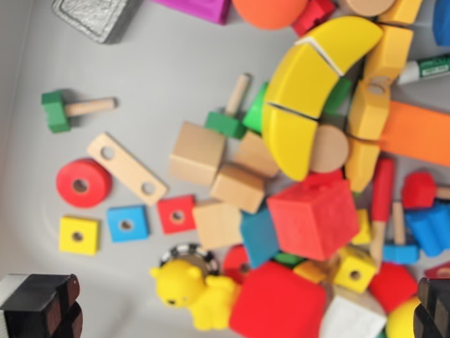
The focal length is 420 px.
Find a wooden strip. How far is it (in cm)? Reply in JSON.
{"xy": [128, 168], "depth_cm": 41.3}
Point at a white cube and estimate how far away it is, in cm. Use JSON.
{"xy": [352, 325], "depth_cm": 41.0}
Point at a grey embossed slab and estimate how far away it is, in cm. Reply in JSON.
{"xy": [98, 0], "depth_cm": 34.4}
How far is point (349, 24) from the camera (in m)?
0.332
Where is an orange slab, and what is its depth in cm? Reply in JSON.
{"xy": [430, 133], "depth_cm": 39.2}
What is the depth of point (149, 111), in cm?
40.3
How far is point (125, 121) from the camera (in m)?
0.405
